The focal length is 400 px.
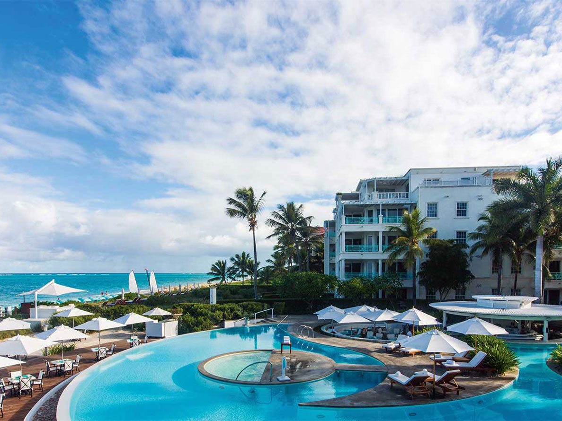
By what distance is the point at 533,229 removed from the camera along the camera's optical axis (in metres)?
25.7

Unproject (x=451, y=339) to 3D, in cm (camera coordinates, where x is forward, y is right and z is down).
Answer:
(1392, 592, 448)

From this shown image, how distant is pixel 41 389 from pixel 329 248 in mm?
37591

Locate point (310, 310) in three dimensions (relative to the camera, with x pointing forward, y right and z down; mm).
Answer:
(32148, 2365, 7953)

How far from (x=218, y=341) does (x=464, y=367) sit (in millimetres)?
12879

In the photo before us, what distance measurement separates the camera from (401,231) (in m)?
30.9

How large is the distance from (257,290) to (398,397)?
3654cm

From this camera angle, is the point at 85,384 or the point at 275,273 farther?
the point at 275,273

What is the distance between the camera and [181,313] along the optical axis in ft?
93.7

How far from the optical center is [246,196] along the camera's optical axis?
39.5 metres

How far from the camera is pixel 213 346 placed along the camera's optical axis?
69.8ft

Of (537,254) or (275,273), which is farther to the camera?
(275,273)

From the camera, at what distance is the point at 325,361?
17.0 meters

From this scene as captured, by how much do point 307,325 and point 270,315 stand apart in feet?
18.0

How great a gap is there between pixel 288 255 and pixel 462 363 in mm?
35294

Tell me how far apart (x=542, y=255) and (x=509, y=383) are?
17.8 m

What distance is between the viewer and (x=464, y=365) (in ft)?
47.7

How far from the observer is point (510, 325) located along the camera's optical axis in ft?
77.8

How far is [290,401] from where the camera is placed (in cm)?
1286

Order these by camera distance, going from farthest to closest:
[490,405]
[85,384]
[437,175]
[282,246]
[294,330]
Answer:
[282,246], [437,175], [294,330], [85,384], [490,405]

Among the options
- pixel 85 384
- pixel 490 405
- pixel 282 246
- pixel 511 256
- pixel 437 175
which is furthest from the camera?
pixel 282 246

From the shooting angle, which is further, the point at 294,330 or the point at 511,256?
the point at 511,256

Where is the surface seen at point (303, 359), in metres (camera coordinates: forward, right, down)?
(17.36, 0.99, 6.43)
